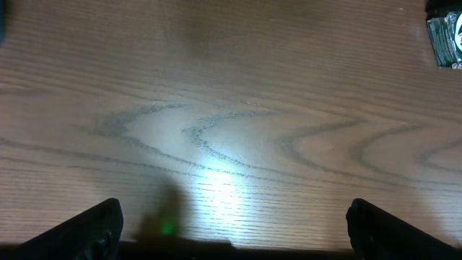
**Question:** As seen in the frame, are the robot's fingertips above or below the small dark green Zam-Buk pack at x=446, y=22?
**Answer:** below

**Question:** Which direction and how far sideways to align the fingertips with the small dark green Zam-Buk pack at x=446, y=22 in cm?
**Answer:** right 22.6cm

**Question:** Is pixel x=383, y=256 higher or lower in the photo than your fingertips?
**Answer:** lower

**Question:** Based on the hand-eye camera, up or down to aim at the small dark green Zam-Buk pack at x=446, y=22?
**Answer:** up

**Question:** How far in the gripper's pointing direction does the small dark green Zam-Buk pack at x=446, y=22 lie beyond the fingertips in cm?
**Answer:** 20.0cm

